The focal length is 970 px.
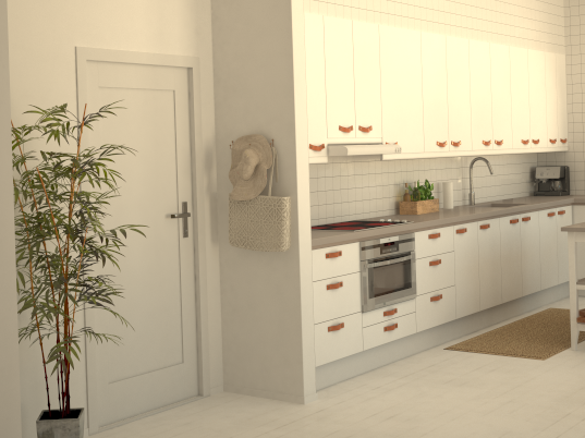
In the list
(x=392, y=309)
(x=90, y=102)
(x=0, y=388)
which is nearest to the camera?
(x=0, y=388)

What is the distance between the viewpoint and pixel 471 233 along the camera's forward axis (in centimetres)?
743

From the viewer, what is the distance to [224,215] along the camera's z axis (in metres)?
5.87

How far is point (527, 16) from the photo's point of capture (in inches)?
349

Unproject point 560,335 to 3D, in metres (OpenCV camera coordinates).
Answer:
(2.01, 0.87, 7.36)

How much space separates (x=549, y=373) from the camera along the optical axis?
20.3 ft

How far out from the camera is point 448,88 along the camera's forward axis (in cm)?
759

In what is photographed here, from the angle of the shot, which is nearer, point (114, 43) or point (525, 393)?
point (114, 43)

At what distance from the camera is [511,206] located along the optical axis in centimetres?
858

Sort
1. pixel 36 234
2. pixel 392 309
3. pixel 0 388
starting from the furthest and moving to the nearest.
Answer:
pixel 392 309
pixel 36 234
pixel 0 388

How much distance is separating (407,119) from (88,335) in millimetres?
3075

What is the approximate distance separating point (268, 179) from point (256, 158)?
5.7 inches

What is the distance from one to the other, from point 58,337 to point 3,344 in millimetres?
1953

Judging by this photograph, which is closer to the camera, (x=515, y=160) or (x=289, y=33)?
(x=289, y=33)

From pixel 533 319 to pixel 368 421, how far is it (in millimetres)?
3185

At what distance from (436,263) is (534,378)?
3.93ft

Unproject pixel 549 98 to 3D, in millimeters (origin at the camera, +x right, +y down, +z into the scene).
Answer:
(2467, -1157, 9255)

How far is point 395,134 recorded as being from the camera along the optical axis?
6950 mm

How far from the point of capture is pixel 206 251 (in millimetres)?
5829

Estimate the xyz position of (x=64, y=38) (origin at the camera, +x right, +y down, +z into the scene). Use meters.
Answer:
(-1.17, -0.93, 4.91)

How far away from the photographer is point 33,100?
477cm

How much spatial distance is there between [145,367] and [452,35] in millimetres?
3800

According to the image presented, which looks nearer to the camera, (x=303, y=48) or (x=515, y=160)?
(x=303, y=48)
